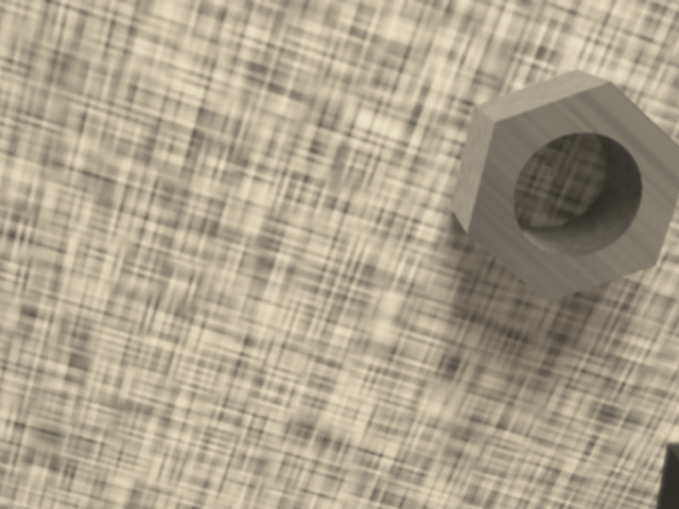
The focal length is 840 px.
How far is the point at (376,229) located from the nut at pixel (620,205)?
4.2cm
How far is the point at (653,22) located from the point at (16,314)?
12.6cm
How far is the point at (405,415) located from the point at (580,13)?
8.1cm
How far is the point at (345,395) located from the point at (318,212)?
3.8cm
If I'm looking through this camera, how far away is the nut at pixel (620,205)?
14.5cm
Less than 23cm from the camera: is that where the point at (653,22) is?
yes
